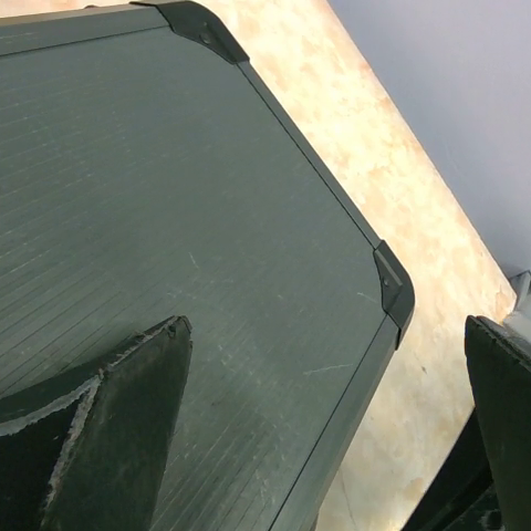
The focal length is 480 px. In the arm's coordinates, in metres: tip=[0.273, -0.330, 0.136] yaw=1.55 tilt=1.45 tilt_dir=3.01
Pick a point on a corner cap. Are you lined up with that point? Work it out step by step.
Corner cap: pixel (195, 22)
Spot straight below the gripper: (263, 355)
Offset right in the picture ≈ -0.052 m
Offset up in the picture ≈ 0.139 m
Picture right, in the arm's axes = (cos(yaw), sin(yaw)) = (cos(1.55), sin(1.55)) = (0.021, 1.000)
Picture up, in the arm's axes = (-sin(yaw), cos(yaw)) = (-1.000, 0.021)
Move = offset right × picture right + offset up × picture up = -0.052 × (0.021, 1.000) + 0.139 × (-1.000, 0.021) = (-0.140, -0.049) m
Target = tip + move = (0.273, -0.330) + (-0.140, -0.049) = (0.133, -0.379) m
Length of the move = √((-0.140)² + (-0.049)²) = 0.148 m
Lined up (within 0.02 m)? 0.148 ≥ 0.02, so no
